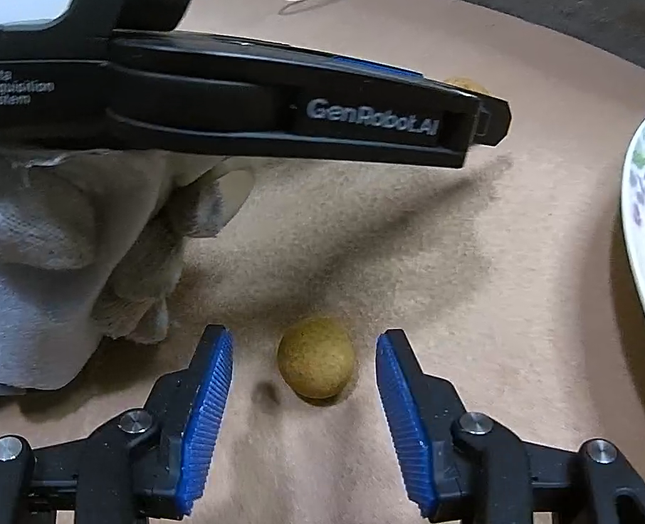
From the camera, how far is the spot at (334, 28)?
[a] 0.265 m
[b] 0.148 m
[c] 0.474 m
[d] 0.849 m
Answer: [a] 0.265 m
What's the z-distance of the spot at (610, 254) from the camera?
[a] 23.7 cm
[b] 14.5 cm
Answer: [b] 14.5 cm
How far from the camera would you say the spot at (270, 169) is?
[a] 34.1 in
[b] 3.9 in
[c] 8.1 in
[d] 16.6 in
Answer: [c] 8.1 in
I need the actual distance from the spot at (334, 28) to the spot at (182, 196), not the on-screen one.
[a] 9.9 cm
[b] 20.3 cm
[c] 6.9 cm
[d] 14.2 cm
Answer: [b] 20.3 cm
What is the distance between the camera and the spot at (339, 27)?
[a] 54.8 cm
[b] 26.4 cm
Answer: [b] 26.4 cm
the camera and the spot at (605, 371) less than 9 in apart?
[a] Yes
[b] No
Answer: [a] Yes
